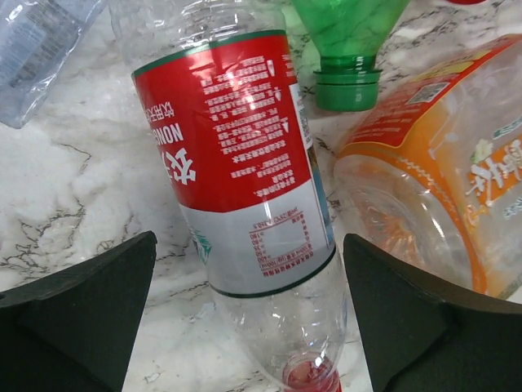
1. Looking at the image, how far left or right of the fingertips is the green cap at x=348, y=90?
Close to 4.6 cm to the right.
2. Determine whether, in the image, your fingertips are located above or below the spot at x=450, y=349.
The fingertips appear above the spot at x=450, y=349 in the image.
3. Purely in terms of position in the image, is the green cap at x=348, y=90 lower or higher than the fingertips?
The green cap at x=348, y=90 is higher in the image.
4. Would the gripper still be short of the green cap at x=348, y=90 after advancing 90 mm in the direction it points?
Nope
